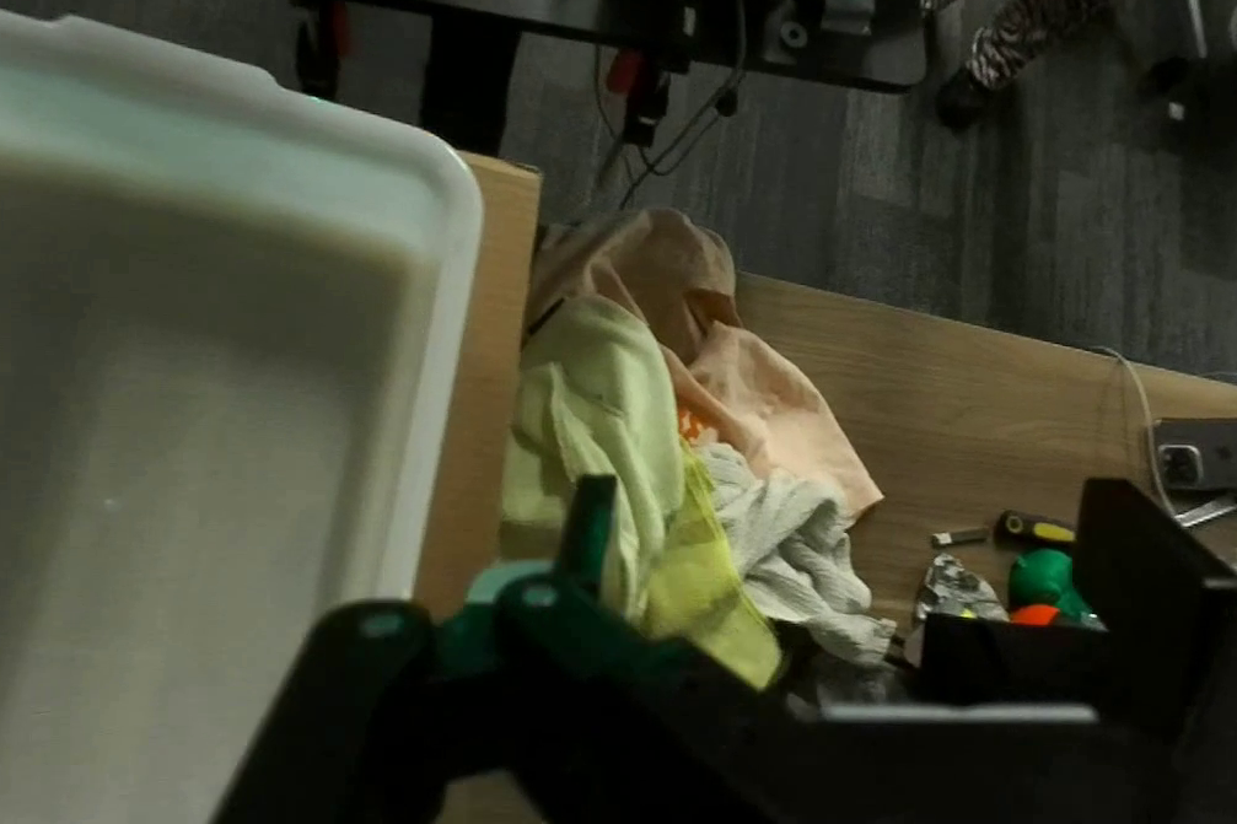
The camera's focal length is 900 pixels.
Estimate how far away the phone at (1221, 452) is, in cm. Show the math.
Physical span ~ 7.5 cm
Opposite edges: (1221, 419), (1221, 490)
Span in the image = 490 - 419 = 71 px
Distance = focal length * physical span / span in the image = 900 * 7.5 / 71 = 95.1 cm
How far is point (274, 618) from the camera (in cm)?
42.4
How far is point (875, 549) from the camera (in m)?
0.822
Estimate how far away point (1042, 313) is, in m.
1.862
